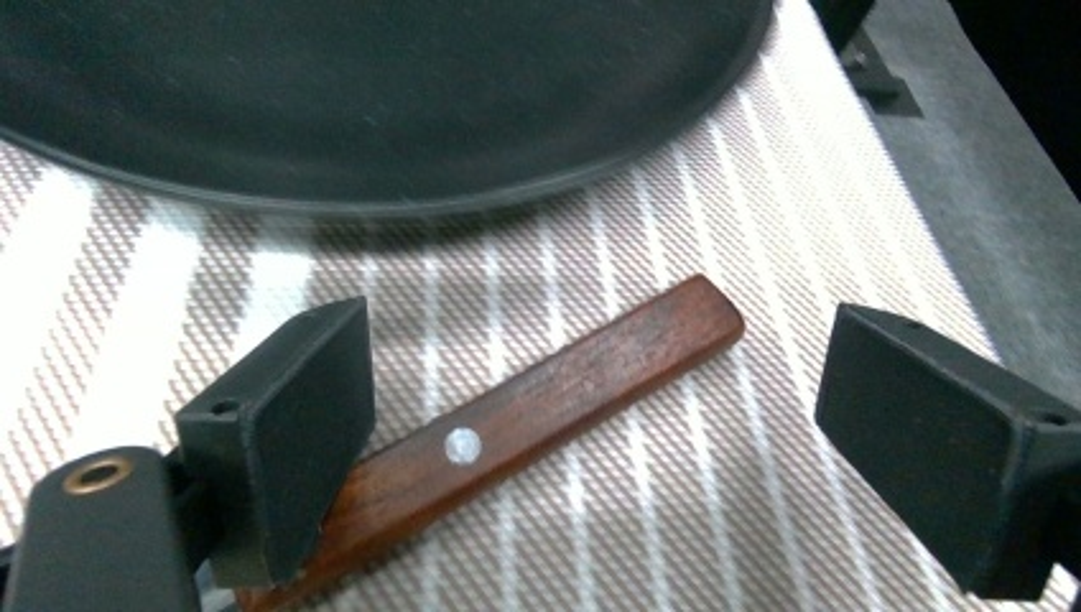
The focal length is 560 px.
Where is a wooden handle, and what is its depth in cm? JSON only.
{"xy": [406, 485], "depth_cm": 7.9}
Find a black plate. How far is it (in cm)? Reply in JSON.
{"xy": [358, 108], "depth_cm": 12.5}
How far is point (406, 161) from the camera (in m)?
0.108
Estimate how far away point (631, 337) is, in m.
0.094
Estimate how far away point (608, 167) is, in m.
0.104
